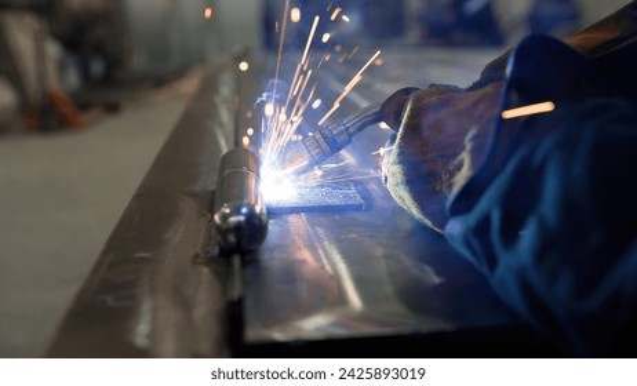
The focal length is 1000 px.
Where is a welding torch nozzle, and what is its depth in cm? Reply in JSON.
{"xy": [327, 141], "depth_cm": 83.3}
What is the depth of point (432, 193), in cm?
72.7
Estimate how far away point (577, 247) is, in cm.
61.0
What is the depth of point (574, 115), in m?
0.632
